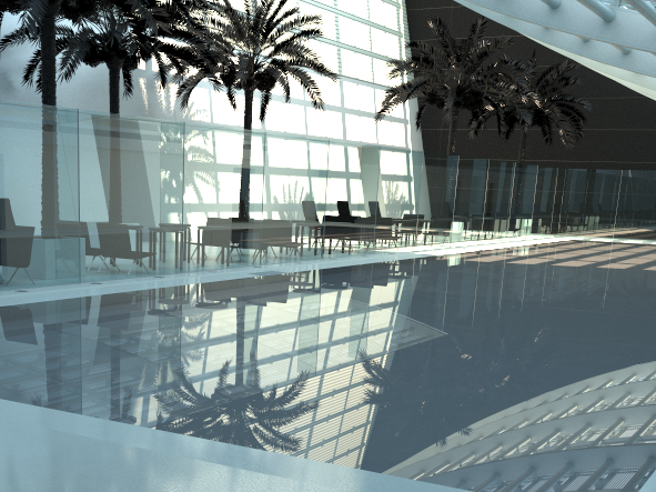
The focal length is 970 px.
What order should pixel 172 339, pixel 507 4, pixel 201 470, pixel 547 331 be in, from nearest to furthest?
pixel 201 470
pixel 172 339
pixel 547 331
pixel 507 4

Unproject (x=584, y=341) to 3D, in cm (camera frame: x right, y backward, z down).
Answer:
(307, -1199, 116)

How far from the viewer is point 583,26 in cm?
1809

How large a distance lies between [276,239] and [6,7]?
7.37m

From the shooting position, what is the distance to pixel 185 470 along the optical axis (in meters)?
5.52

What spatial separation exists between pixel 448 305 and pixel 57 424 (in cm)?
938

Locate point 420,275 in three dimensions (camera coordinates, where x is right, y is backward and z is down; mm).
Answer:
(1862, -20280, 628)

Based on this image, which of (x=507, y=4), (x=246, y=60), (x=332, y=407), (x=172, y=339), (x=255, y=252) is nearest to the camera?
(x=332, y=407)

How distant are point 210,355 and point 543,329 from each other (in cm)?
511

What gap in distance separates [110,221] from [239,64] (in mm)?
11573

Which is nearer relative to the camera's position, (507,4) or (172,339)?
(172,339)

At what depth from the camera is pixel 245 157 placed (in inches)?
783

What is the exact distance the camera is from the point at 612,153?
42315mm

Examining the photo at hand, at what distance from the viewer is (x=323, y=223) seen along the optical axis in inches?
909

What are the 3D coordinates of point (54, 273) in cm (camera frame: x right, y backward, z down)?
(-424, -1505, 39)

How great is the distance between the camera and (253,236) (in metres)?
20.3

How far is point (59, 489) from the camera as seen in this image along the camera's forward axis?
5018 millimetres

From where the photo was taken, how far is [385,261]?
2396 centimetres

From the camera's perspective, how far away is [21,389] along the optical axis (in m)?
7.68

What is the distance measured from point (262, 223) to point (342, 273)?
2028mm

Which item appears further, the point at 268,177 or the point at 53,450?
the point at 268,177

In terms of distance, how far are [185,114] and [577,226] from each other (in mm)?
18941

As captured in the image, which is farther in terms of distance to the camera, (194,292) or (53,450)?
(194,292)
